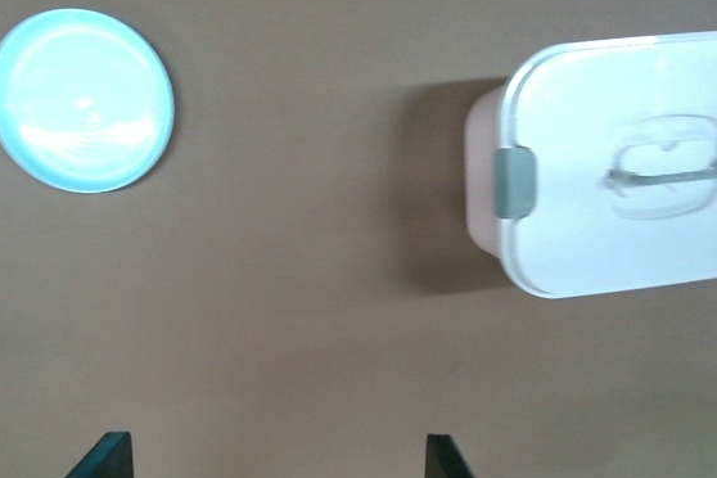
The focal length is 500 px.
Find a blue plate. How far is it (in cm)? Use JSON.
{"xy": [81, 100], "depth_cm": 53.1}
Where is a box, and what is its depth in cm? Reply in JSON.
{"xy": [614, 167], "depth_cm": 46.7}
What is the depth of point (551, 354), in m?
0.677
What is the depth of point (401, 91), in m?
0.576
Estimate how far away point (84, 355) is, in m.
0.596
